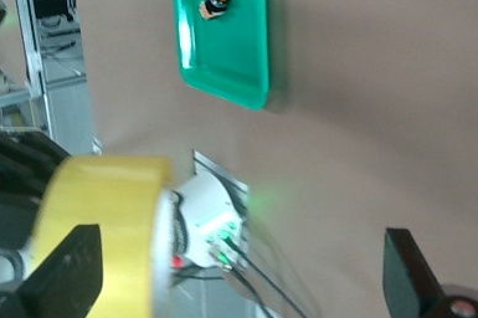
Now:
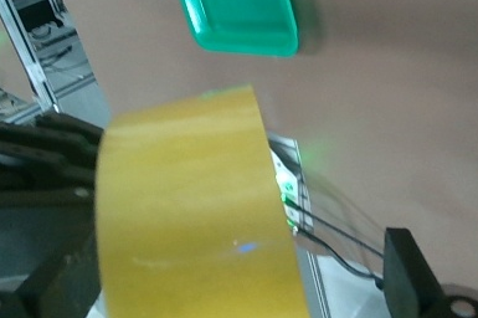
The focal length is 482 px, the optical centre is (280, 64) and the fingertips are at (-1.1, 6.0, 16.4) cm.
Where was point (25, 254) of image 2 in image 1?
out of view
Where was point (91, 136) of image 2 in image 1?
[55, 156]
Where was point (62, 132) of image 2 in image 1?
[36, 150]
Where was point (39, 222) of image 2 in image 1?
[1, 214]
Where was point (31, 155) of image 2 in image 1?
[10, 166]
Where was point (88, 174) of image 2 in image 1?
[42, 188]
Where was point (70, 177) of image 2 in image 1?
[30, 186]
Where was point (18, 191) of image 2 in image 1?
out of view
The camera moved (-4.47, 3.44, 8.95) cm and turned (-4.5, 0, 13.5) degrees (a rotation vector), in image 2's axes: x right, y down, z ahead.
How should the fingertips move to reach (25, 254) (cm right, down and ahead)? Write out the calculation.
In image 1: out of view, so can't triangulate
Depth by eye ~ 15.0 cm
Right of the camera = (x - centre x) * depth / focal length = (25 - 280) * 15.0 / 482 = -7.9 cm
Down from the camera = (y - centre y) * depth / focal length = (254 - 64) * 15.0 / 482 = 5.9 cm
Offset = (right, down, depth) - fingertips = (-7.9, 5.9, 15.0) - (-1.1, 6.0, 16.4) = (-6.8, -0.1, -1.4) cm
Would the fingertips close on that exact spot? no
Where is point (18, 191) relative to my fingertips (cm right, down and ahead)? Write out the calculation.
In image 1: out of view, so can't triangulate
Depth by eye ~ 15.3 cm
Right of the camera = (x - centre x) * depth / focal length = (18 - 280) * 15.3 / 482 = -8.3 cm
Down from the camera = (y - centre y) * depth / focal length = (191 - 64) * 15.3 / 482 = 4.0 cm
Offset = (right, down, depth) - fingertips = (-8.3, 4.0, 15.3) - (-1.1, 6.0, 16.4) = (-7.2, -2.0, -1.1) cm
Would the fingertips close on that exact spot? no
